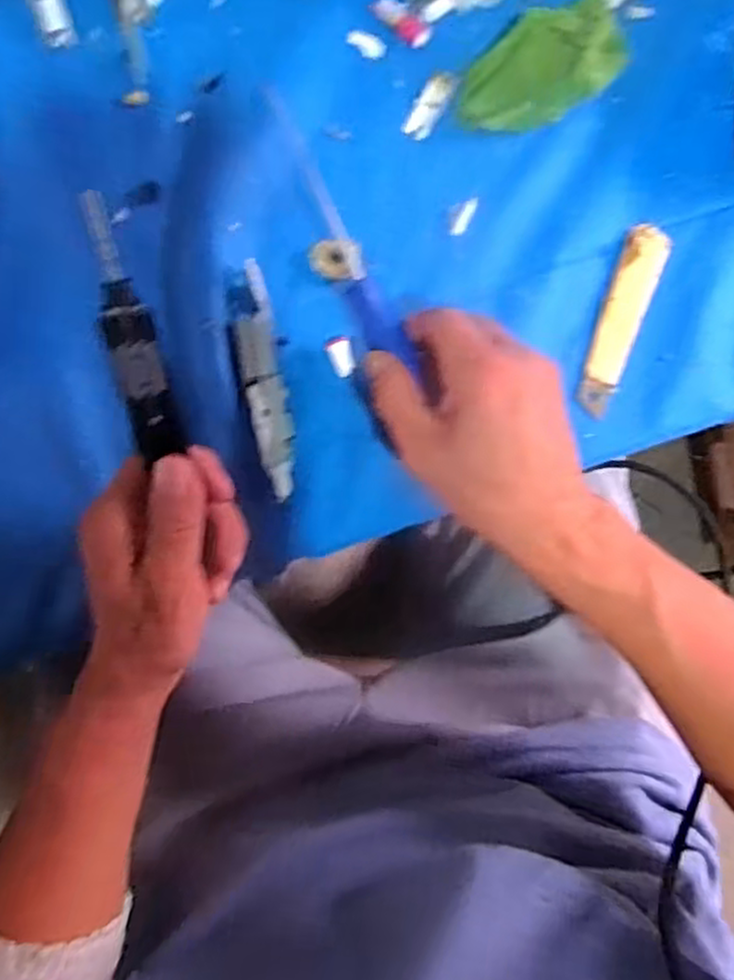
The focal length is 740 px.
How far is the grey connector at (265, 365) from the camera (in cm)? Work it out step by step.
Edges: (244, 266), (285, 501)
Actual span parallel to the image plane ≈ 12.8 cm
Span in the image = √((285 − 244)² + (501 − 266)²) = 239 px
Distance from the camera = focal length × actual span / span in the image = 740 × 12.8 / 239 = 39.6 cm
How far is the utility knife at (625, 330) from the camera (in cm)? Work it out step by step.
Edges: (655, 227), (585, 411)
Actual span parallel to the image plane ≈ 11.2 cm
Span in the image = √((655 − 585)² + (411 − 227)²) = 197 px
Distance from the camera = focal length × actual span / span in the image = 740 × 11.2 / 197 = 42.1 cm
